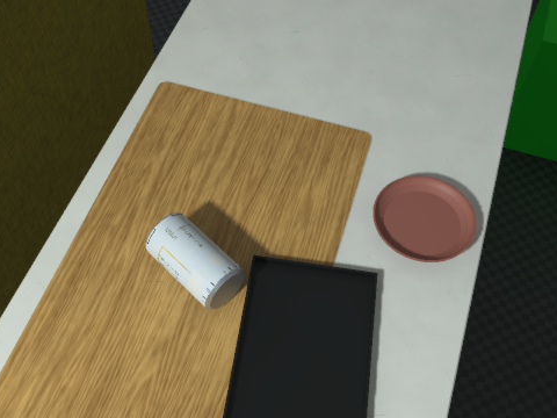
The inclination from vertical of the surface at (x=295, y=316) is 90°.
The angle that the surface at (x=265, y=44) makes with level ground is 0°.
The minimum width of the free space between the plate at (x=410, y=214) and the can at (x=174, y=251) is 192 mm.
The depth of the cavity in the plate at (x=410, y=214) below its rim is 14 mm.
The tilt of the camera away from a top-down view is 33°.
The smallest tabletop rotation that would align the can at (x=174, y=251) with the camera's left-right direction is 45°.
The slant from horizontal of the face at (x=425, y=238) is 0°.
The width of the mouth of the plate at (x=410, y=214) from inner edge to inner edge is 134 mm.
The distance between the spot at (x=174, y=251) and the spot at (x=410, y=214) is 333 mm.
